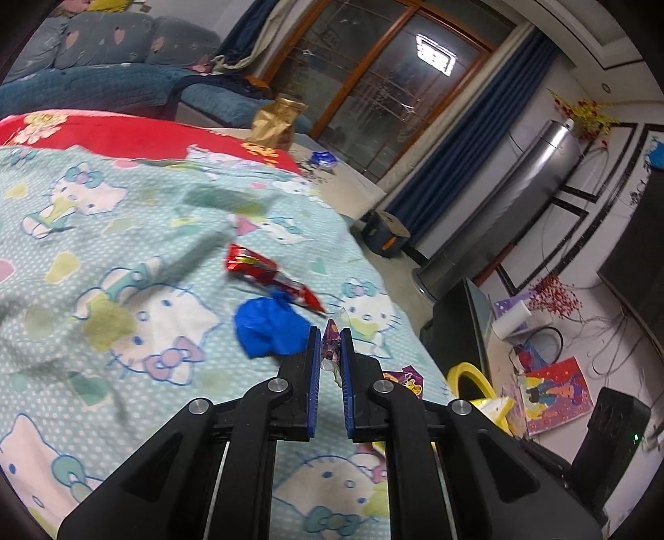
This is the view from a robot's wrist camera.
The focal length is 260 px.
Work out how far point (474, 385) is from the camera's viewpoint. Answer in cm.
47.0 cm

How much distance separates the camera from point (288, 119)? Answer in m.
0.823 m

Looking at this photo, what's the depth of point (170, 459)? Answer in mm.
43 mm

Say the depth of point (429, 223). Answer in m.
1.987 m

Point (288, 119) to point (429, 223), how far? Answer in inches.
60.4 in

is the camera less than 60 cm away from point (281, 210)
Yes

